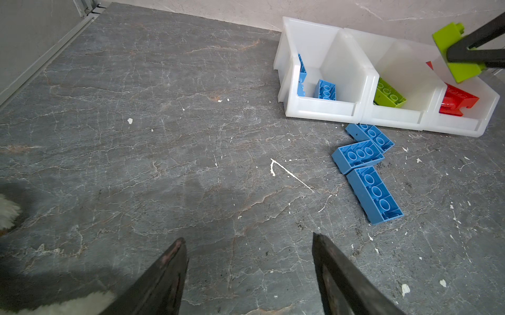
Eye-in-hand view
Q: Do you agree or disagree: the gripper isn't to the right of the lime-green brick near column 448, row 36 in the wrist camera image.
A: Agree
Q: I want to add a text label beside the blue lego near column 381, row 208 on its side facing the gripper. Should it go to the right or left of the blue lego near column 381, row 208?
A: Left
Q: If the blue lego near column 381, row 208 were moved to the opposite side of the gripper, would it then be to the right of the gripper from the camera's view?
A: No
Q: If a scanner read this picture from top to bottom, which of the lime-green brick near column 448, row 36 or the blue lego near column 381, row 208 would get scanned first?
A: The lime-green brick
